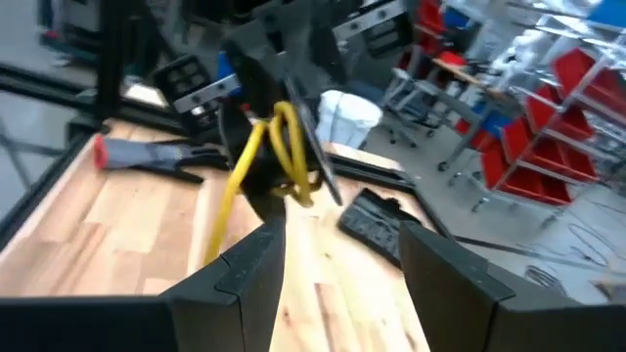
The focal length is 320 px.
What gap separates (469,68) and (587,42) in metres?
1.169

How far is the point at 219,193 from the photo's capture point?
54.3 cm

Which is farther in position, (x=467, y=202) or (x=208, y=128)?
(x=467, y=202)

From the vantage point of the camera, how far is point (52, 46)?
6.674 ft

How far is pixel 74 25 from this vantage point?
80.88 inches

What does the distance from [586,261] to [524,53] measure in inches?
82.13

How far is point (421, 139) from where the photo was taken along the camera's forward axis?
416.4 centimetres

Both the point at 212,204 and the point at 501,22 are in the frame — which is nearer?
the point at 212,204

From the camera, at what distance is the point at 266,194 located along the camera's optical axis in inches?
5.94

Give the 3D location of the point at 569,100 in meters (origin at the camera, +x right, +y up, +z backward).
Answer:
(2.033, 0.618, -2.497)

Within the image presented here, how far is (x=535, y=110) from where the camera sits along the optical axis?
269.1 cm

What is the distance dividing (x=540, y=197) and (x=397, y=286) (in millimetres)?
3195

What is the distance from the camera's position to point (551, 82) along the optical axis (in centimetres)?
268.2

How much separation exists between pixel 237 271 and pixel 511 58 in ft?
12.162

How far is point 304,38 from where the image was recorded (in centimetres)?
18.7

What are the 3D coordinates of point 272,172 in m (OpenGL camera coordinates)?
(-0.020, 0.002, -0.149)

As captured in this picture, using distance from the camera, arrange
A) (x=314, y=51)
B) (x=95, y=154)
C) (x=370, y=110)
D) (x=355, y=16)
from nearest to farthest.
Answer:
(x=314, y=51)
(x=355, y=16)
(x=95, y=154)
(x=370, y=110)
